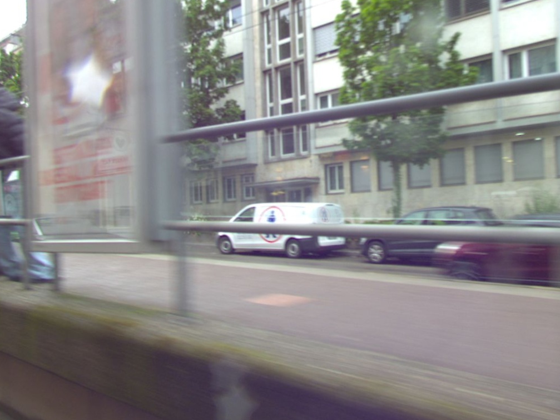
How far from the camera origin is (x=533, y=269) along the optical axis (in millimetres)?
10327

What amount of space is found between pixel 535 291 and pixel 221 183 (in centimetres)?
861

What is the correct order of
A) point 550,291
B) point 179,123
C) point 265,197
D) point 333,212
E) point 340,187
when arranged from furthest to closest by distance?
point 550,291, point 179,123, point 265,197, point 340,187, point 333,212

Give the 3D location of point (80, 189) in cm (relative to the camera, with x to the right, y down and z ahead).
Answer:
(-115, -11, 324)

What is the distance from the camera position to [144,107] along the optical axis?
284 cm

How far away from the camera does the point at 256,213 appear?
227 cm

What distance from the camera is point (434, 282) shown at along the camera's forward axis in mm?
10843

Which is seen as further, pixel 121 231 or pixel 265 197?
pixel 121 231

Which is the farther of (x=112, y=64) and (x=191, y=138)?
(x=112, y=64)

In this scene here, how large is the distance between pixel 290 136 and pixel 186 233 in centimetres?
94

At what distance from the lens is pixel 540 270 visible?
10208mm

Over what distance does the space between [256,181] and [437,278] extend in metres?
9.22

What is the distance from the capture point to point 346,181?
2.01 m

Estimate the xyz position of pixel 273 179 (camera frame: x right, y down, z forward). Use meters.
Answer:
(-0.03, -0.12, 2.25)

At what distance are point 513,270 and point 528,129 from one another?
11260mm

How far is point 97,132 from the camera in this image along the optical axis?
3091mm

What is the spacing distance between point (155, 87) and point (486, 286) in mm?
8687

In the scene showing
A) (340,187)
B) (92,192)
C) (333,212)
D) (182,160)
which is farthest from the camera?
(92,192)

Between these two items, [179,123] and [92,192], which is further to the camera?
[92,192]

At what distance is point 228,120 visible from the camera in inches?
95.9

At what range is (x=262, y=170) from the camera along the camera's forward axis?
2.27 m

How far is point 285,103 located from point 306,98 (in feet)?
0.73

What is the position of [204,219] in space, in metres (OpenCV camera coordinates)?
(-0.32, 0.04, 2.36)
